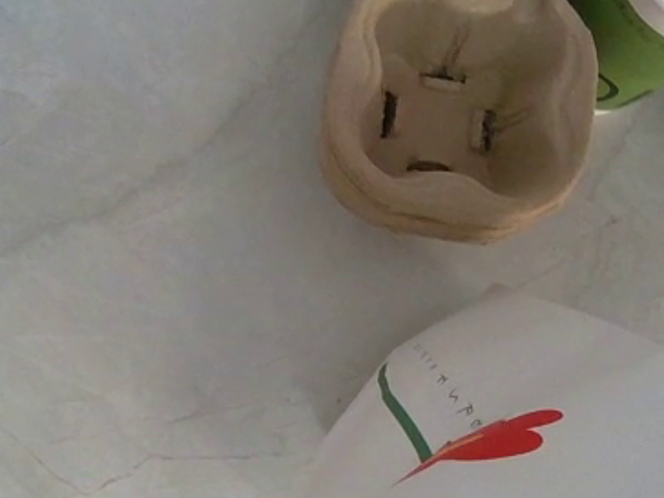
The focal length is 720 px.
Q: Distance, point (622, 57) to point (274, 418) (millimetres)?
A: 224 mm
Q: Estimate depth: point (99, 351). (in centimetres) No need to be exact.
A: 33 cm
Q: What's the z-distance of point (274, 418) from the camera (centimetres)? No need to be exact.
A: 34 cm
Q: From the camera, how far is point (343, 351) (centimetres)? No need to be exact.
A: 35 cm
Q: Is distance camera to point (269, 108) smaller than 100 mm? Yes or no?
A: no
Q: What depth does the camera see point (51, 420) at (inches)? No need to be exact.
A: 13 in
